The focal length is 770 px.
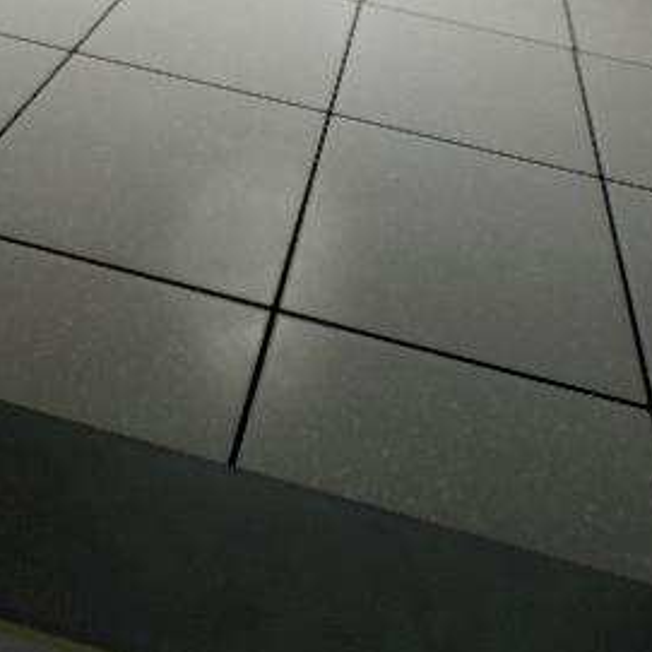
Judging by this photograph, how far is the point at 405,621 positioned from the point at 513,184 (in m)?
0.79

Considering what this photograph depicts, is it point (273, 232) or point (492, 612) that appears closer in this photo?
point (492, 612)

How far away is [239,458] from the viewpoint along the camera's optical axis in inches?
35.3

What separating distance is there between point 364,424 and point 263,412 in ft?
0.40

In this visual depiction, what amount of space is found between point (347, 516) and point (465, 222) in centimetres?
57

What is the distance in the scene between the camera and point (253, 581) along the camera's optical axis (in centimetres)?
79

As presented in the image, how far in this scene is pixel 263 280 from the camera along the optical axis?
1.08m

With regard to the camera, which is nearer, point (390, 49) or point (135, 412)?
point (135, 412)

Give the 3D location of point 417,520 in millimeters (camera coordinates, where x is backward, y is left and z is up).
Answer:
(-865, -91, -190)

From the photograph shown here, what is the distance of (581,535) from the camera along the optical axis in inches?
36.6

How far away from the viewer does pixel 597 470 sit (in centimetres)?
99

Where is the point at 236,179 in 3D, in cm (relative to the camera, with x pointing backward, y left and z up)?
(-120, 14, 24)

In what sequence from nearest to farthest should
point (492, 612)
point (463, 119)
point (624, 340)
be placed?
1. point (492, 612)
2. point (624, 340)
3. point (463, 119)

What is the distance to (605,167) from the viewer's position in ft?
4.68

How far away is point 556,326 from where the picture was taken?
113cm

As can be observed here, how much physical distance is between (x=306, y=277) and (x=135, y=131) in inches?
16.2

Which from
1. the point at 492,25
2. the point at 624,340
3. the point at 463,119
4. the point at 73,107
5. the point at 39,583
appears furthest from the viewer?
the point at 492,25

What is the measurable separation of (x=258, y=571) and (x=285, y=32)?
1.13 metres

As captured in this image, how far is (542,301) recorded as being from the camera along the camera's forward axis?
1.16m

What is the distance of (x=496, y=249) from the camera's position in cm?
122

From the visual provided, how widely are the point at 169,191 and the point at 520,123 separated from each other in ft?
2.36

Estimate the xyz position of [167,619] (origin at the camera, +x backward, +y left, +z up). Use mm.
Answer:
(-750, 146, -253)

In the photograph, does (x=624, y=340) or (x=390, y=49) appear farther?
(x=390, y=49)
